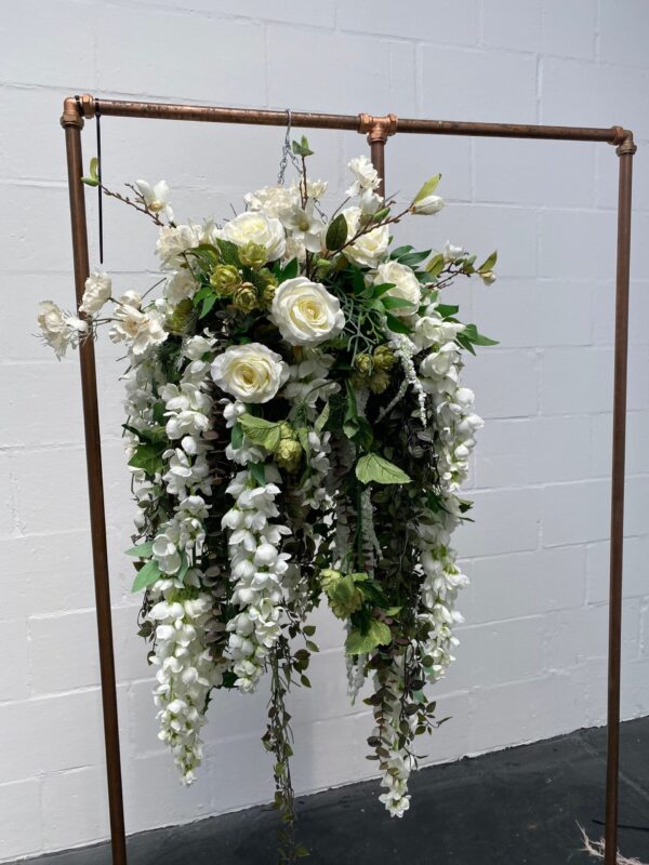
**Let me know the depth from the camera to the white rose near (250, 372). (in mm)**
Close to 1654 millimetres.

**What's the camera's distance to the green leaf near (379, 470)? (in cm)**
It's roughly 169.4 centimetres from the lens.

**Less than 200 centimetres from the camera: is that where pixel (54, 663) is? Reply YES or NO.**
NO

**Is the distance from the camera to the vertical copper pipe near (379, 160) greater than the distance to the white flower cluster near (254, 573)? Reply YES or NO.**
YES

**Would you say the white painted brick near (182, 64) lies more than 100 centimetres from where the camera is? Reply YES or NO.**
YES

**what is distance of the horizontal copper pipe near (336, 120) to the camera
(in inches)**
About 79.2 inches.

